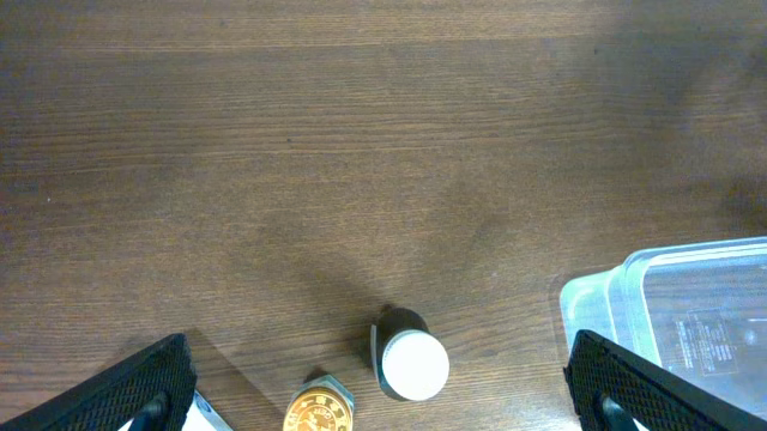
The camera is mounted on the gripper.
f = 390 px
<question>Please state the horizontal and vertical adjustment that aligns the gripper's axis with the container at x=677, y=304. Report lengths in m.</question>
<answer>Right 0.236 meters / down 0.127 meters.</answer>
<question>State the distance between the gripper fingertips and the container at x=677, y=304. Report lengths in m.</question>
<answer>0.320 meters.</answer>
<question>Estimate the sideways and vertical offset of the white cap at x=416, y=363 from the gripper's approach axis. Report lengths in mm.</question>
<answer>Right 16 millimeters / down 67 millimeters.</answer>
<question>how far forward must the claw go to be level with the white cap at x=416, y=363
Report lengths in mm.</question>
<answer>60 millimeters.</answer>
